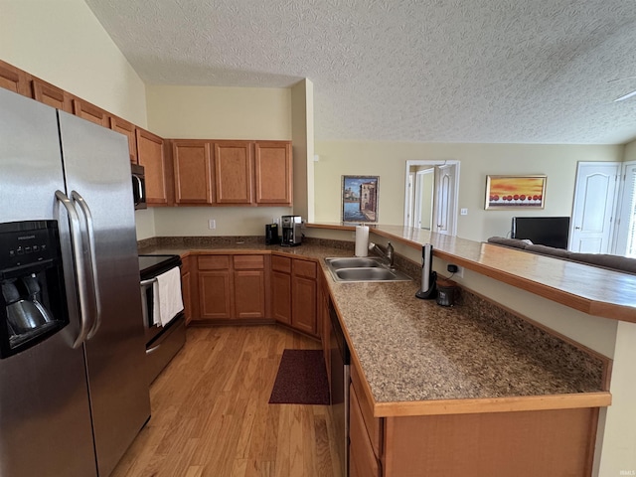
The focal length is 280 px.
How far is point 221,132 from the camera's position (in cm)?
340

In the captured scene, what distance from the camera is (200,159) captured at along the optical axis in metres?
3.19

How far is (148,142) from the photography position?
2875mm

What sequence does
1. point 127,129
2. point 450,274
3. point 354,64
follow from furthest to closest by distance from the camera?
point 354,64 > point 127,129 > point 450,274

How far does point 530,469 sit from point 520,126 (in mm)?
5225

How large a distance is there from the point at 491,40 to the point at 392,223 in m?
2.94

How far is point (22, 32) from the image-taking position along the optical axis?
172 cm

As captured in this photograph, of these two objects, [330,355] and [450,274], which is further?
[330,355]

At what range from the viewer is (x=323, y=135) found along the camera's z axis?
4.71 m

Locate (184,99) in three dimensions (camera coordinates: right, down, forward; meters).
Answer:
(-1.61, -1.67, 3.33)

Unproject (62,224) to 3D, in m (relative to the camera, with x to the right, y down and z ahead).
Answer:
(-0.98, -0.06, 1.06)

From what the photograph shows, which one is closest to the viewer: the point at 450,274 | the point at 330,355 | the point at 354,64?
the point at 450,274

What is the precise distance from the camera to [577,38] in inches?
108

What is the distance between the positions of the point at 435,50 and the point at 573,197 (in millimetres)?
4528

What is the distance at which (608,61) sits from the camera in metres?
3.12

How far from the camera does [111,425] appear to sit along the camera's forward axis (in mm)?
1367

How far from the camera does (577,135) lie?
15.9 feet

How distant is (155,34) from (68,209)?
2.40m

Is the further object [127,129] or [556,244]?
[556,244]

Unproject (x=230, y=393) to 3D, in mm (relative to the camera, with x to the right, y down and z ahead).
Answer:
(-645, 1133, 2025)

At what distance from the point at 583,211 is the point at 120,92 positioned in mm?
7578

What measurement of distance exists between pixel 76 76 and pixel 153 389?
2.51 meters

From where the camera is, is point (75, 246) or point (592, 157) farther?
point (592, 157)
